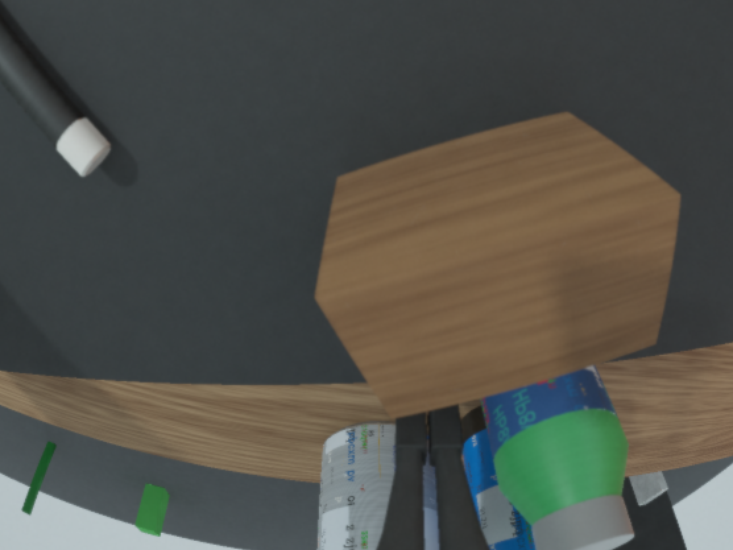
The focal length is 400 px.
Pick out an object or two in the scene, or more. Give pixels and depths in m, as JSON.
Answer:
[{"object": "can", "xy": [360, 525], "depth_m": 0.154}, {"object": "bottle", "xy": [562, 464], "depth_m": 0.091}, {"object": "block", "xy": [496, 261], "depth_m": 0.069}]

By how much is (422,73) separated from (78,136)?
0.344 ft

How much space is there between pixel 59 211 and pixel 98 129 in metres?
0.043

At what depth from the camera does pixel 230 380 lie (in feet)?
0.594

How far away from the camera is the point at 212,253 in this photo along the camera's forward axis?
136 mm

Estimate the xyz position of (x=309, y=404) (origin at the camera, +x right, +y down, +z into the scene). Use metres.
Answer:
(-0.030, 0.066, 0.195)

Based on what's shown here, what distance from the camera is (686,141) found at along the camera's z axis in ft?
0.336

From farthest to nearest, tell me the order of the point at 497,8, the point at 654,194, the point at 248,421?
1. the point at 248,421
2. the point at 497,8
3. the point at 654,194

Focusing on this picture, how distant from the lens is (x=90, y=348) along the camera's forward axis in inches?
6.75

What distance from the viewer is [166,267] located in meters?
0.140

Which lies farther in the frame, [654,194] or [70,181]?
[70,181]

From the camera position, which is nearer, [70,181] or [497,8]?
[497,8]

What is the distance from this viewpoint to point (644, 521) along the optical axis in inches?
67.58

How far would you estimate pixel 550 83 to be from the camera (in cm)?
9.8

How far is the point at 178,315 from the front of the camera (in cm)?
15.5

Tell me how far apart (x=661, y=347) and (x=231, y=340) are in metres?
0.215

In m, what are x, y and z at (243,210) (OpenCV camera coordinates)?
(-0.041, -0.021, 0.126)

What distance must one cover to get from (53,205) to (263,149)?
93 mm
